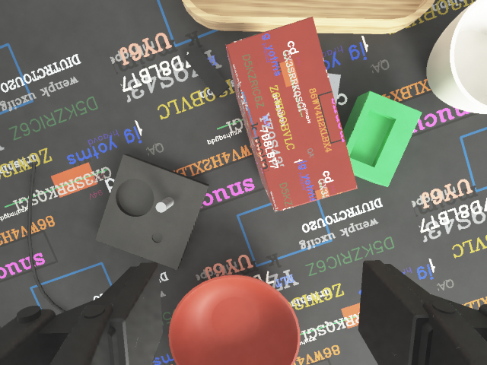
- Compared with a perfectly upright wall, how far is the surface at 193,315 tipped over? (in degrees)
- 53 degrees
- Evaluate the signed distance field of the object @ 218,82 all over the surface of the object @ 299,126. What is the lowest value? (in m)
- 0.016 m
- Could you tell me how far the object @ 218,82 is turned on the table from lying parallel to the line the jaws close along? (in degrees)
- 51 degrees
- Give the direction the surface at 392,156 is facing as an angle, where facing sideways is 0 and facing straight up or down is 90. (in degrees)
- 90 degrees
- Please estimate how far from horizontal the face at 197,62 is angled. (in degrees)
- 0 degrees
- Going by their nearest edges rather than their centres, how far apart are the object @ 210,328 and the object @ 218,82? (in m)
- 0.229 m
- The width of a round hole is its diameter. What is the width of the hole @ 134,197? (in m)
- 0.051 m
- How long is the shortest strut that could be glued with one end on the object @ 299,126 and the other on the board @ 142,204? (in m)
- 0.069 m
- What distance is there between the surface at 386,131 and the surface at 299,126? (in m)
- 0.220 m
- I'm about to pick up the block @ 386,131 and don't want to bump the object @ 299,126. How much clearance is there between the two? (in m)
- 0.035 m
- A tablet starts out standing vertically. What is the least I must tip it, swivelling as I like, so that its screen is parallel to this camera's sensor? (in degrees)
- 83 degrees
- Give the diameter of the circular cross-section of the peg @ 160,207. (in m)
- 0.013 m
